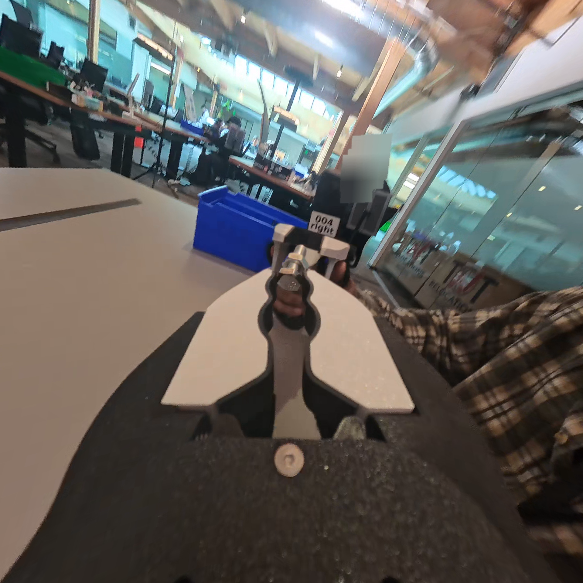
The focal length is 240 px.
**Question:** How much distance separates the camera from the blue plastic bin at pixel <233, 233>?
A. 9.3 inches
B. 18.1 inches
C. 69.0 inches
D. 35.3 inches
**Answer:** B. 18.1 inches

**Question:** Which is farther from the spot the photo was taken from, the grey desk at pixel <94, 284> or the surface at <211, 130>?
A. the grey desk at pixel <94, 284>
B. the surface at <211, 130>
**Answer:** B. the surface at <211, 130>

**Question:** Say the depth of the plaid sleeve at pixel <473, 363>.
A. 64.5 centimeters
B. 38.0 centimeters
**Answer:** B. 38.0 centimeters

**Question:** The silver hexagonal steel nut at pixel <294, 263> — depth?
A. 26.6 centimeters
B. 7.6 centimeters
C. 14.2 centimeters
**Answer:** C. 14.2 centimeters

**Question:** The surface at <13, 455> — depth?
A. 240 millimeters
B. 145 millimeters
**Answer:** B. 145 millimeters

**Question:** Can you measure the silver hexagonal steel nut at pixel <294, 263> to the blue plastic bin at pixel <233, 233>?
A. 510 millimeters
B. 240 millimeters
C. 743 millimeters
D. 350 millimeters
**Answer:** D. 350 millimeters

